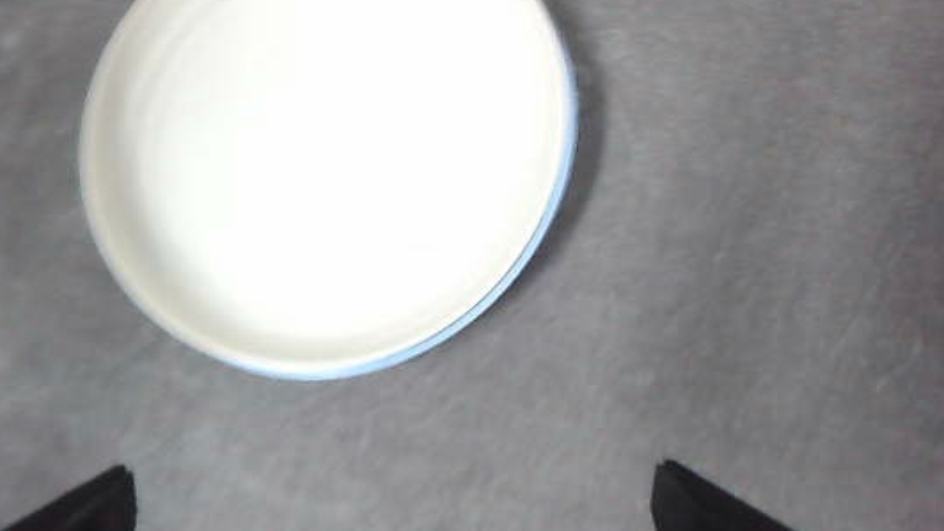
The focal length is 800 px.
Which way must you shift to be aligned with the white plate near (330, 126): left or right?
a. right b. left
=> b
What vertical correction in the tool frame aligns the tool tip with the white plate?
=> 14mm up
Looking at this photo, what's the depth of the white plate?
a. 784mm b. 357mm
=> b
